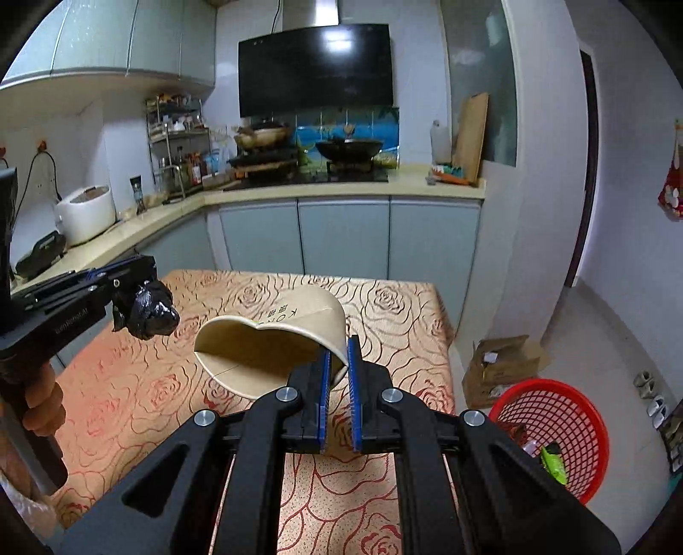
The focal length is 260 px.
Find the real distance, not the image one, between the point at (x=192, y=267) and the squashed paper cup seen at (x=273, y=341). Answer in millimetres. No need to be exact. About 1007 mm
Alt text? A black gripper holds a squashed paper cup above a rose-patterned table in a kitchen.
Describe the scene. A gripper holds a squashed, cream-coloured paper cup over a table with a rose-patterned cover, while a second gripper on the left holds something black and crumpled. Behind the table is a kitchen with pale blue cabinets, a stove with pans and a dark range hood. To the right, a red basket and a cardboard box sit on the floor.
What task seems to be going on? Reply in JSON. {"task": "picking up items, possibly clearing rubbish from the table", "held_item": "squashed paper cup", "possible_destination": "red basket"}
